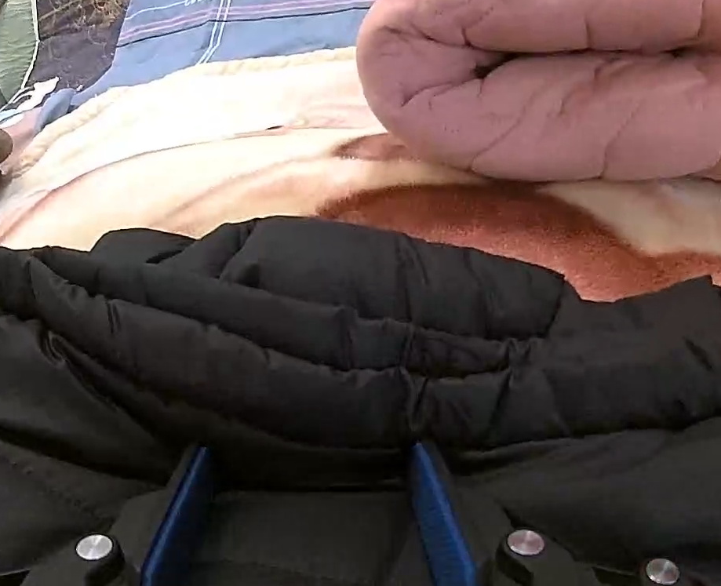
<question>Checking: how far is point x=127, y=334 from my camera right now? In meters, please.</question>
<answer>~0.130 m</answer>
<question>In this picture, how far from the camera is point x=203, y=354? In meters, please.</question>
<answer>~0.129 m</answer>
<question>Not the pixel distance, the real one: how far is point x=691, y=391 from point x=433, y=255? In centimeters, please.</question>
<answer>~9.8 cm</answer>
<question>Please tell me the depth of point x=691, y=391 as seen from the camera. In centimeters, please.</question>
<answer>~12.1 cm</answer>
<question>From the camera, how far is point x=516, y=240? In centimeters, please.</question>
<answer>~17.6 cm</answer>
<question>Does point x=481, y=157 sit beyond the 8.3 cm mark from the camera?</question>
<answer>yes</answer>
